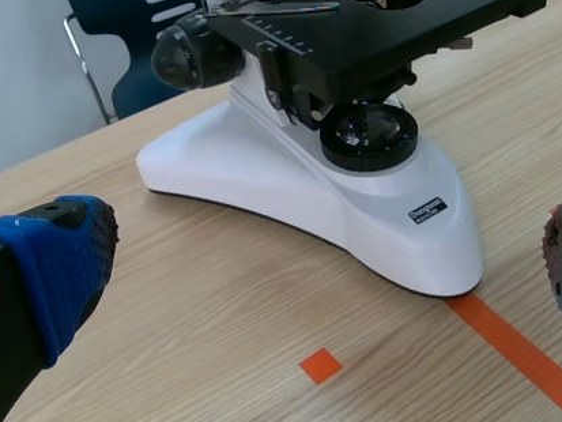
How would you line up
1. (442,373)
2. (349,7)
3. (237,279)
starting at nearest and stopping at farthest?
(349,7) → (442,373) → (237,279)

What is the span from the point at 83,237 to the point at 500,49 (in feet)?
1.868

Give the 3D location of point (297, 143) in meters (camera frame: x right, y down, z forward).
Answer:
(0.011, -0.047, 0.377)

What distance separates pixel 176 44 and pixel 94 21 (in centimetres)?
93.3

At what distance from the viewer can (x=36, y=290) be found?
89mm

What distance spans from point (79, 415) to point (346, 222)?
0.207 meters

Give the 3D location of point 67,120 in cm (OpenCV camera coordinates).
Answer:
(-50.5, -21.4, 127.1)

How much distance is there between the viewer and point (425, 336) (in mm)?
329

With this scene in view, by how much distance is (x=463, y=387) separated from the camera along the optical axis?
301 mm

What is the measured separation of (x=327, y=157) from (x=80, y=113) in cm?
108.5

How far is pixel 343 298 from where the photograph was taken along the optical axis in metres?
0.362

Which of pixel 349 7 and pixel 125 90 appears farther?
pixel 125 90

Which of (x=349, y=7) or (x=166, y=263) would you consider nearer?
(x=349, y=7)

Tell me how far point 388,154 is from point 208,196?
16.3 cm

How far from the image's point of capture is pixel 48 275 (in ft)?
0.301

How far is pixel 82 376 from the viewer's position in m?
0.348

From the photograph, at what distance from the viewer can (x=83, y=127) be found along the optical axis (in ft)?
4.291

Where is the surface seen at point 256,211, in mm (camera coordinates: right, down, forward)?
(-19, 1, 417)

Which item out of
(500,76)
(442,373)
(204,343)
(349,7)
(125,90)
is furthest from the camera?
(125,90)

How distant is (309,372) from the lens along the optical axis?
0.324 meters

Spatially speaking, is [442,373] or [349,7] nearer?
[349,7]

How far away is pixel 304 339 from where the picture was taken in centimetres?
34.2

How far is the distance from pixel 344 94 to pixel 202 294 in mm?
204
